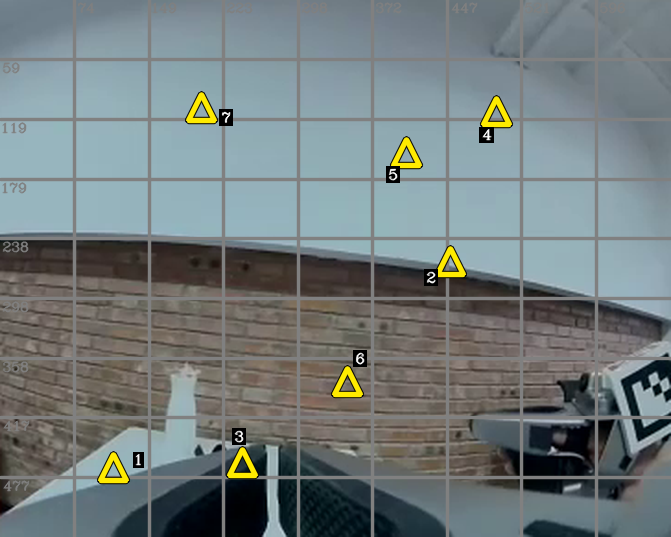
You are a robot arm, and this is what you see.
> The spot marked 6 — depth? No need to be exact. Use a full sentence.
The photo places the spot marked 6 at a depth of 97 cm.
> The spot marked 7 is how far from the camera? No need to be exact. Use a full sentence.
The spot marked 7 is at a depth of 94 cm.
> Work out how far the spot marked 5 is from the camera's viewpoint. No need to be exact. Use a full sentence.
The range from the camera to the spot marked 5 is 108 cm.
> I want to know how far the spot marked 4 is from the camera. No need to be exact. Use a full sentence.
The photo places the spot marked 4 at a depth of 128 cm.
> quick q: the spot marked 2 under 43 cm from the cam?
No.
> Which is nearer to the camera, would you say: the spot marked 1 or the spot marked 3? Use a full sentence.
Of the spot marked 3 and the spot marked 1, the one nearer the lens is the spot marked 3.
